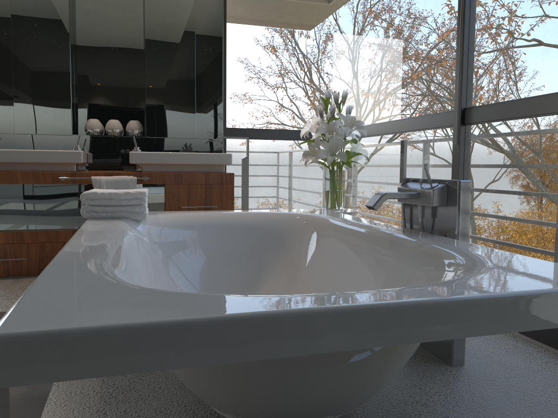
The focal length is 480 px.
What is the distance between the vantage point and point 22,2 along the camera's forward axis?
354 centimetres

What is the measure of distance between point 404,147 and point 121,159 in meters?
2.50

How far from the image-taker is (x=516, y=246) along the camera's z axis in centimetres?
470

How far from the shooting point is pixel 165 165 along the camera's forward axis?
11.8ft

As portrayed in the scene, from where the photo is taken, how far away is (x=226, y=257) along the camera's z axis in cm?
257

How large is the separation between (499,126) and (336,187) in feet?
5.12

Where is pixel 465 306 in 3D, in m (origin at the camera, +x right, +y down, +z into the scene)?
(0.37, 0.20, 0.96)

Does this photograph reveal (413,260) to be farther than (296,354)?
Yes

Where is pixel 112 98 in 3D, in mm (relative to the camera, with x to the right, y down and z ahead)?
(-1372, -874, 3982)

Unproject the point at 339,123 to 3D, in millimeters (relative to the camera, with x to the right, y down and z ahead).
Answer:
(375, -500, 2982)

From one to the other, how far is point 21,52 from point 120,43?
0.75 m

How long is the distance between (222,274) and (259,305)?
1.67 m

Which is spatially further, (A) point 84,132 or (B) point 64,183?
(A) point 84,132

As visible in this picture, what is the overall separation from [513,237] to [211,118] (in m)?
51.7

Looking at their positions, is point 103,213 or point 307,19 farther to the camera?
point 307,19

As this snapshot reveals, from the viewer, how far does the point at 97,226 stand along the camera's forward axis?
2011 millimetres

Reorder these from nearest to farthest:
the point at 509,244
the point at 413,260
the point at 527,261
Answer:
the point at 527,261, the point at 413,260, the point at 509,244

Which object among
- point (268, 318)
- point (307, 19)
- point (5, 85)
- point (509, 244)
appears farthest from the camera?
point (307, 19)

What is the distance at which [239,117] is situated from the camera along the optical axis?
653 centimetres

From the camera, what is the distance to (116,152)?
382 centimetres

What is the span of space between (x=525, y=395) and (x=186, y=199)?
8.31 feet

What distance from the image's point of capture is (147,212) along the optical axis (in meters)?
2.41

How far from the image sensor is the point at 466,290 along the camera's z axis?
101 centimetres
